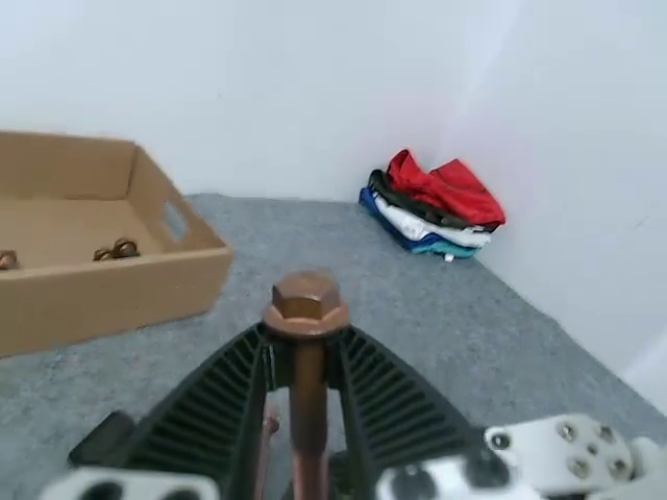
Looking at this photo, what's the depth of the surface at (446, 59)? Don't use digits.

Six hundred ninety-one millimetres

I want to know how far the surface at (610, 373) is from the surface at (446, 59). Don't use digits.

Four hundred eighty-eight millimetres

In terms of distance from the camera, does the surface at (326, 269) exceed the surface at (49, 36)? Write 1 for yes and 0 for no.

1

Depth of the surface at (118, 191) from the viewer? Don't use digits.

Four hundred ninety-three millimetres

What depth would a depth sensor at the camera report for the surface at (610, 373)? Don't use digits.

Six hundred nineteen millimetres

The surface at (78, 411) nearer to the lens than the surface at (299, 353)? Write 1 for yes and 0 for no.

0

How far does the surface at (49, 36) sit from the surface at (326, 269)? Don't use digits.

Three hundred forty-seven millimetres

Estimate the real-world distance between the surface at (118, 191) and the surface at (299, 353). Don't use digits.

Four hundred thirty-eight millimetres

